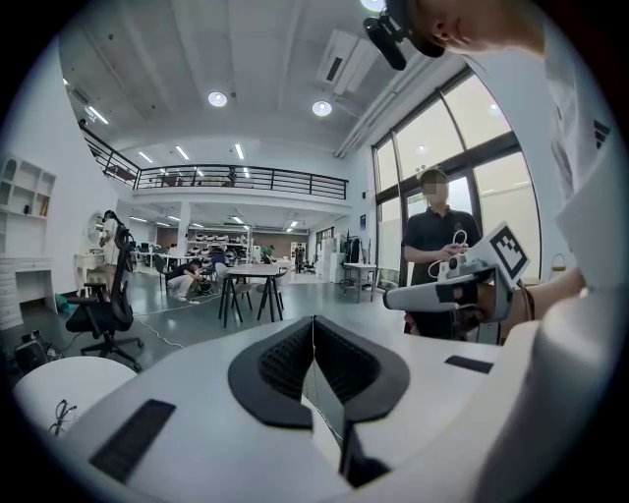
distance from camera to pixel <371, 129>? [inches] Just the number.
129.2

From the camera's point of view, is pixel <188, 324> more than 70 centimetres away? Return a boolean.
true

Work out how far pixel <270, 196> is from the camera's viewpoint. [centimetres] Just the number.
395.5

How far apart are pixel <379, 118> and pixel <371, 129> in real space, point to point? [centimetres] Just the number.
39.2

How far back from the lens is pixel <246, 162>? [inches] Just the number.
229.3

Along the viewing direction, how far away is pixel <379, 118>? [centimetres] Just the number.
291.3

